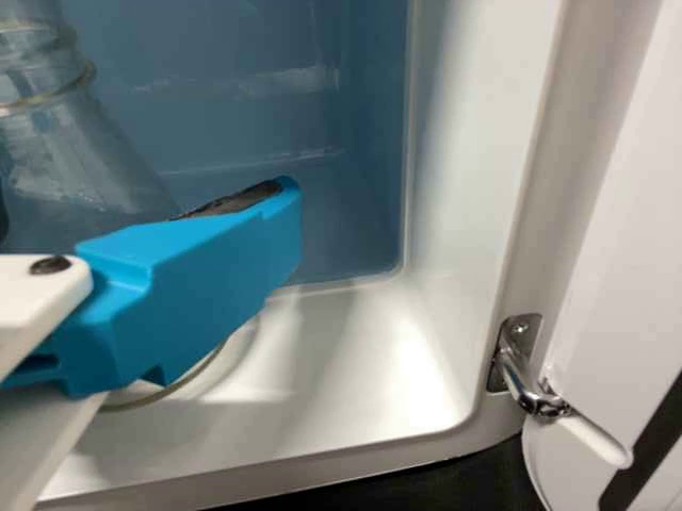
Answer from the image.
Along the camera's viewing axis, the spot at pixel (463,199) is 14.1 cm out.
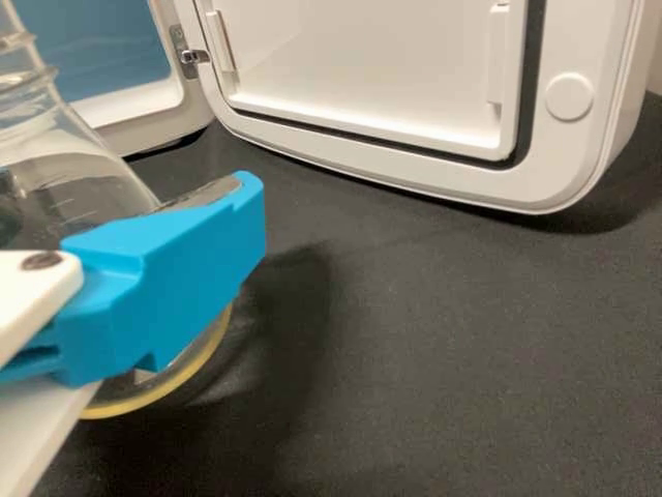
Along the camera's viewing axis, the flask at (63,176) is 11.4 cm out.
